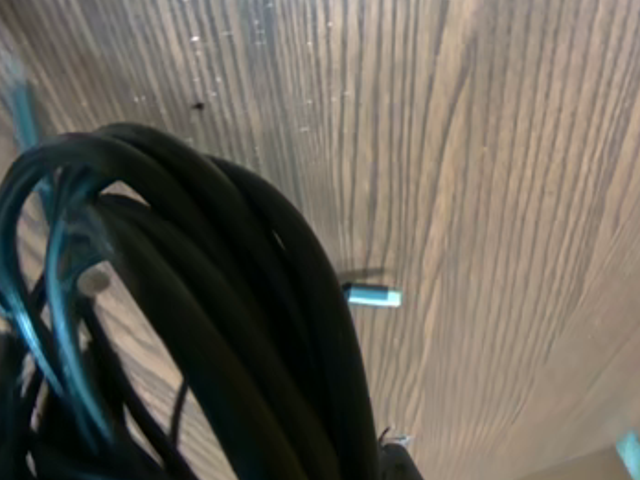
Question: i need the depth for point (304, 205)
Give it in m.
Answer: Approx. 0.267 metres.

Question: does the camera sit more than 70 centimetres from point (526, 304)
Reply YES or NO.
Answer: NO.

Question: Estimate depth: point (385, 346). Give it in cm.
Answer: Approx. 40.3 centimetres.

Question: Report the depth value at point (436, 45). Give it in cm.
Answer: Approx. 21.7 centimetres.

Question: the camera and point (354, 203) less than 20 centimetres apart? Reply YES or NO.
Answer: NO.

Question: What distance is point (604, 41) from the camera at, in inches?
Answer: Approx. 9.3 inches.

